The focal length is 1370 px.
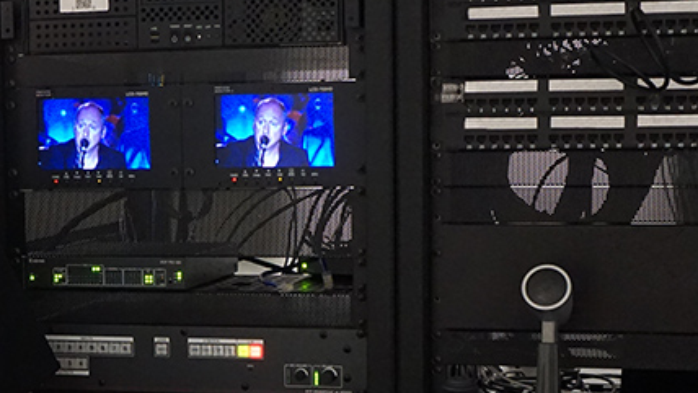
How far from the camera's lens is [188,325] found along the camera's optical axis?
205cm

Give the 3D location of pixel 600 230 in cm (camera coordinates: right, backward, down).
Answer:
(34, -195, 5)

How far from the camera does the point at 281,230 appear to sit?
2.04 m

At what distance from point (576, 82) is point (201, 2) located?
0.55m

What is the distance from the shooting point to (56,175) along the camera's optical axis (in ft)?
6.76

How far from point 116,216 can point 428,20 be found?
54 centimetres

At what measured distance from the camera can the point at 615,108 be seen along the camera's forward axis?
1.95 m

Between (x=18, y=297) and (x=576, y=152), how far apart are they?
2.70 ft

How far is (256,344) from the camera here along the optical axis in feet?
6.66

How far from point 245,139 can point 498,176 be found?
367mm

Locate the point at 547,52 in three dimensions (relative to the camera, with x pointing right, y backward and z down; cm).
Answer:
(27, -196, -20)

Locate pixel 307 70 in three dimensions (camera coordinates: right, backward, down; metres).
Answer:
(-0.06, -2.02, -0.18)

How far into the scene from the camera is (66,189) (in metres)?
2.07

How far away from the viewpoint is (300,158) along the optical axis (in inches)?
79.1

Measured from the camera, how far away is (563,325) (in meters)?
1.96

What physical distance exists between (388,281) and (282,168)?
0.74ft

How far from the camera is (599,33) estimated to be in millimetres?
1951

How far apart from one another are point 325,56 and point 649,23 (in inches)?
17.5
